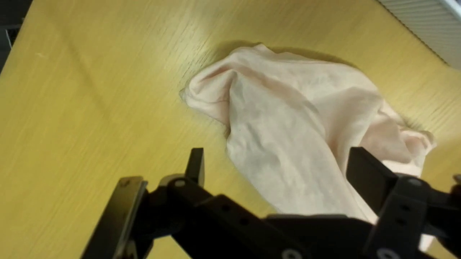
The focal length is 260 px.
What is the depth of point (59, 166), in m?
0.360
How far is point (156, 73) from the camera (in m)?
0.318
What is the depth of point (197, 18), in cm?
29.8
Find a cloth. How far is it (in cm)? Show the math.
Pixel: (303, 109)
Endpoints: (254, 185), (357, 69)
Span in pixels = sqrt((357 - 254)^2 + (185 - 69)^2) = 155 px
Physical span: about 17.5 cm
Distance = focal length * physical span / span in pixels = 260 * 17.5 / 155 = 29.4 cm
